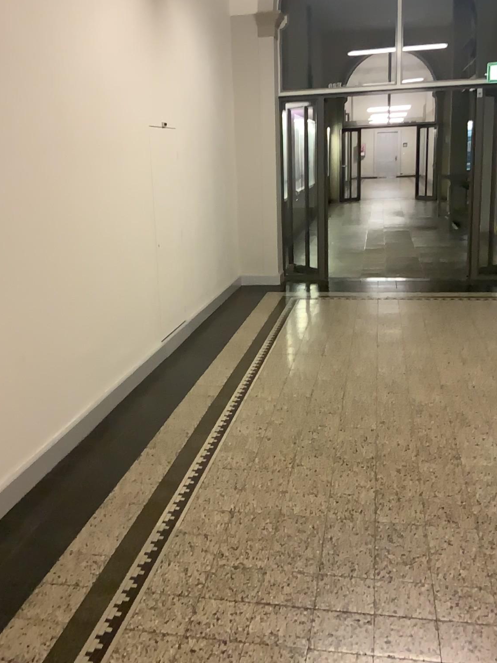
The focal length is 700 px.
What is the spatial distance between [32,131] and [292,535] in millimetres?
2178

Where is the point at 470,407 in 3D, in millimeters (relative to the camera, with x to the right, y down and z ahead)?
(1294, 441, 4171)

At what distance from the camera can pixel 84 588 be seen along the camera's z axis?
2.56 metres

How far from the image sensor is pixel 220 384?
4.67 metres

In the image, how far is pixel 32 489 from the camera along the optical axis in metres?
3.30

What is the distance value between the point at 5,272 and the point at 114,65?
195 centimetres

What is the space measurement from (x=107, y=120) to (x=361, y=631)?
3.23m

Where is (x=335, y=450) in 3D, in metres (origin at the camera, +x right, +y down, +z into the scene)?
(0.44, 0.61, 3.65)

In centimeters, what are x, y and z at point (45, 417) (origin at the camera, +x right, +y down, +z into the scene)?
(-102, 43, 352)

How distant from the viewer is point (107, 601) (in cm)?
248

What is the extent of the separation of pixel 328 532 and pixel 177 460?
3.24ft

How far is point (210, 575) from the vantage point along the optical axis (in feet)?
8.58

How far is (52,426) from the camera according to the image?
3607 millimetres

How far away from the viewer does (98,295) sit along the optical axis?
13.7 ft

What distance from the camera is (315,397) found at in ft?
14.4

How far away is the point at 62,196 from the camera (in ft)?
11.9

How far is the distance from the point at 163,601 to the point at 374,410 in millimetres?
2034
